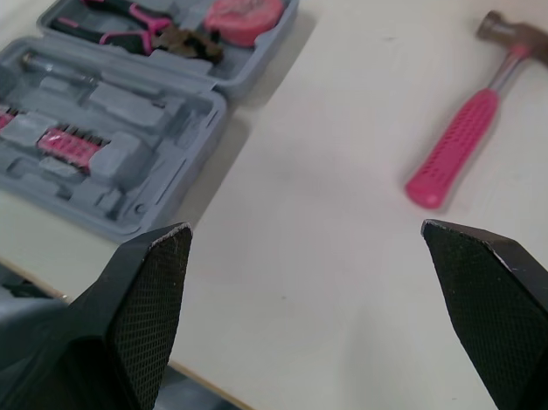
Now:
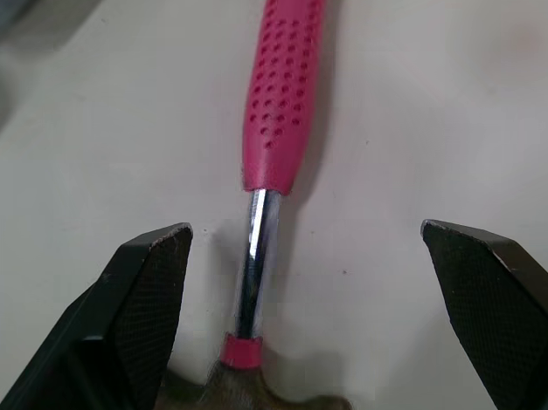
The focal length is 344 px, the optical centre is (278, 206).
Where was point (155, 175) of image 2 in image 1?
[330, 144]
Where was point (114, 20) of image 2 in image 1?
[293, 88]
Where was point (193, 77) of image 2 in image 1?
[336, 104]
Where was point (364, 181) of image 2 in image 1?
[430, 133]
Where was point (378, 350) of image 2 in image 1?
[463, 199]
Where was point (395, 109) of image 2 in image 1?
[434, 103]
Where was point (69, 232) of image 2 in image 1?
[295, 173]
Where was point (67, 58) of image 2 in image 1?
[276, 105]
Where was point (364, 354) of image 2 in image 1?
[456, 202]
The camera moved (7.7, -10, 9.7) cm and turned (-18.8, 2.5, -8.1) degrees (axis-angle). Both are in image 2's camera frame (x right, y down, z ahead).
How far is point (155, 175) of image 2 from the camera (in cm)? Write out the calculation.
Match in image 1: (330, 144)
Lens distortion: small
Without the rotation = (330, 144) rotated by (18.8, -2.5, 8.1) degrees = (338, 25)
Parallax in x = 338 - 155 = 183 px
Pixels from centre = 338 - 278 = 60 px
Depth = (focal length × move right - pixels from centre × move ahead) / parallax = (344 × 7.7 - 60 × 9.7) / 183 = (2648.8 - 582) / 183 = 2066.8 / 183 = 11.3 cm
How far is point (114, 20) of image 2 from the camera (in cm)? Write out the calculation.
Match in image 1: (293, 88)
Lens distortion: small
Without the rotation = (293, 88) rotated by (18.8, -2.5, 8.1) degrees = (308, -56)
Parallax in x = 308 - 114 = 194 px
Pixels from centre = 308 - 278 = 30 px
Depth = (focal length × move right - pixels from centre × move ahead) / parallax = (344 × 7.7 - 30 × 9.7) / 194 = (2648.8 - 291) / 194 = 2357.8 / 194 = 12.2 cm
